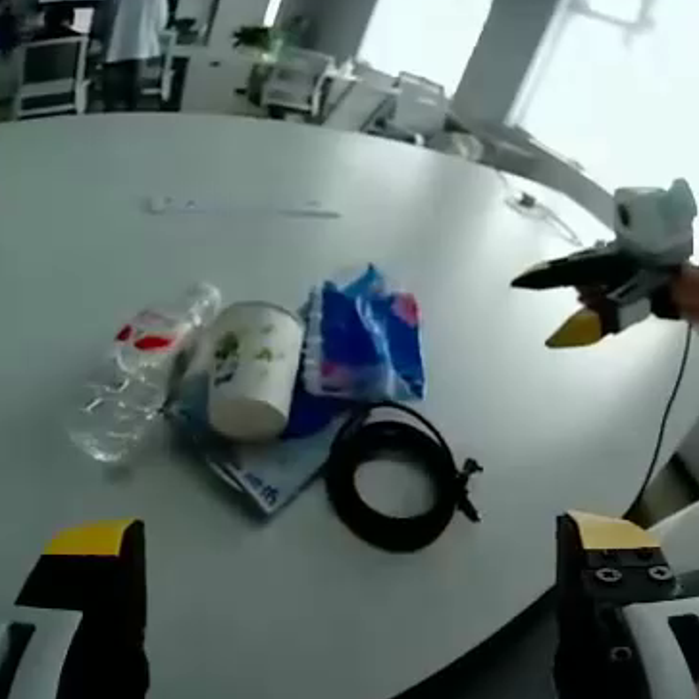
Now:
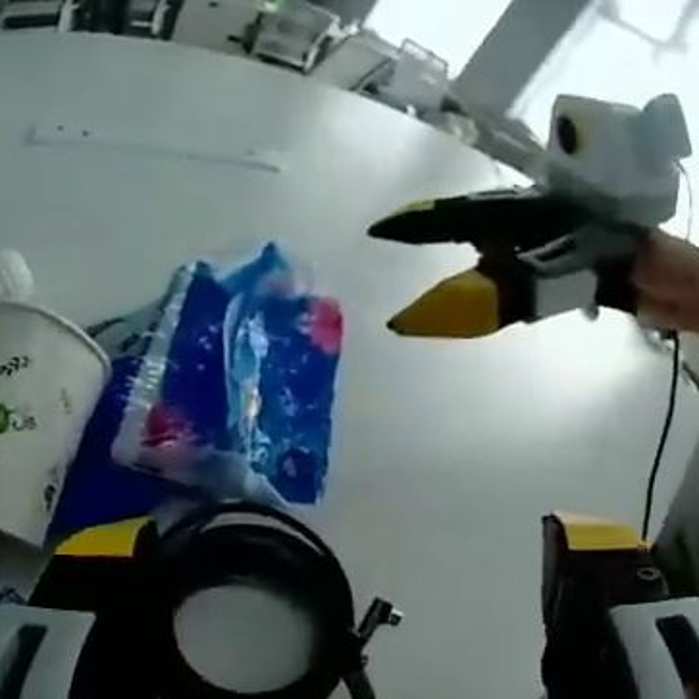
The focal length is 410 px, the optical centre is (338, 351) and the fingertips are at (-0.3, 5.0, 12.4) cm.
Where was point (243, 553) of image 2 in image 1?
[388, 437]
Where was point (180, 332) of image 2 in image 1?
[324, 321]
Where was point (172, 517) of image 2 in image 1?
[342, 419]
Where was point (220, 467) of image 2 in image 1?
[372, 383]
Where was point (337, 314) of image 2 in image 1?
[413, 303]
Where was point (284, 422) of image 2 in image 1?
[397, 363]
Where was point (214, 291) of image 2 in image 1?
[339, 297]
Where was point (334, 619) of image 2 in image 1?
[446, 470]
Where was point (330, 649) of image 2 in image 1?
[446, 492]
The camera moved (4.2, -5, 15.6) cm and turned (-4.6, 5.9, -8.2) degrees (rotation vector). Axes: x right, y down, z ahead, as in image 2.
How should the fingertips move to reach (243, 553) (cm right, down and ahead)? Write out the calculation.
In image 1: (388, 437)
Lens distortion: too large to triangulate
Depth by eye ≈ 17.4 cm
Right of the camera ≈ -4.5 cm
Down from the camera ≈ 9.6 cm
Offset = (right, down, depth) - fingertips = (-4.5, 9.6, 17.4) - (-0.3, 5.0, 12.4) = (-4.2, 4.6, 5.0) cm
Would closing now pinch that exact spot? no
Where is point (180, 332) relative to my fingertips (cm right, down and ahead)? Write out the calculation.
In image 1: (324, 321)
Lens distortion: too large to triangulate
Depth by eye ≈ 20.8 cm
Right of the camera ≈ -8.5 cm
Down from the camera ≈ -1.0 cm
Offset = (right, down, depth) - fingertips = (-8.5, -1.0, 20.8) - (-0.3, 5.0, 12.4) = (-8.2, -6.0, 8.4) cm
Would closing now pinch that exact spot? no
